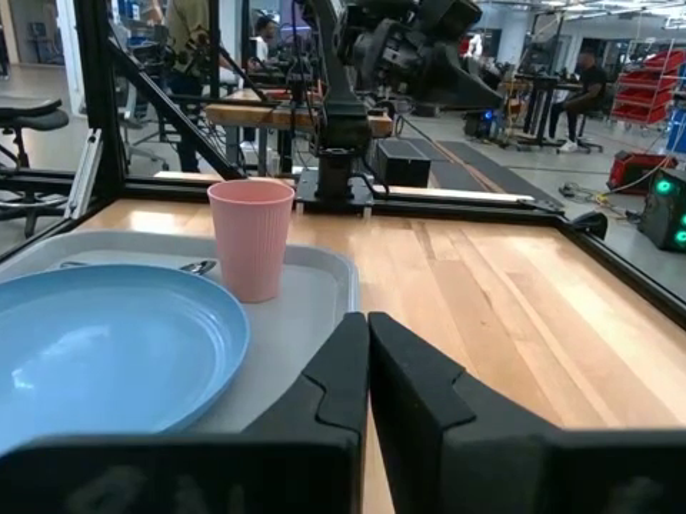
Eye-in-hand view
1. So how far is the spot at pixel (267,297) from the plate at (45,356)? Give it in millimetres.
About 198 millimetres, straight-line.
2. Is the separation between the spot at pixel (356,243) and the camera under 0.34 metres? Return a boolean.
False
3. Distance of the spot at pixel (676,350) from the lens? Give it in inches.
About 17.6 inches from the camera.
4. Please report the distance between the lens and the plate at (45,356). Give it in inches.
About 13.5 inches from the camera.
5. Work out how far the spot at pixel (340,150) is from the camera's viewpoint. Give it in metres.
Roughly 0.727 metres.
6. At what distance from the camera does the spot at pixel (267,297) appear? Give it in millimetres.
Somewhere near 463 millimetres.
